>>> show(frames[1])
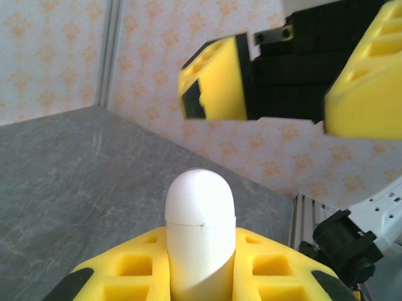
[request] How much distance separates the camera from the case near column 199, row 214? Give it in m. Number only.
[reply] 0.067
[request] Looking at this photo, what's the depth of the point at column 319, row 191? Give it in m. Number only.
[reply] 0.702
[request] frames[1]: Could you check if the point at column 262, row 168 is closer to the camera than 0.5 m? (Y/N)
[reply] N
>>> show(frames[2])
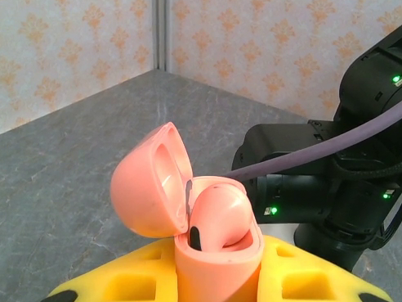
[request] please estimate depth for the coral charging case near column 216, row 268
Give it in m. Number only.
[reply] 0.067
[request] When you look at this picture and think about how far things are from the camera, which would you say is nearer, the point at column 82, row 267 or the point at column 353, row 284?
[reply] point at column 353, row 284
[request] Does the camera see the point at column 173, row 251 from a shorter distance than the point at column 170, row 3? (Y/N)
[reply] Y
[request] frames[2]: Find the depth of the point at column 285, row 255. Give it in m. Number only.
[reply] 0.079
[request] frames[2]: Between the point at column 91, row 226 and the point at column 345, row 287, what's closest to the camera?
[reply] point at column 345, row 287
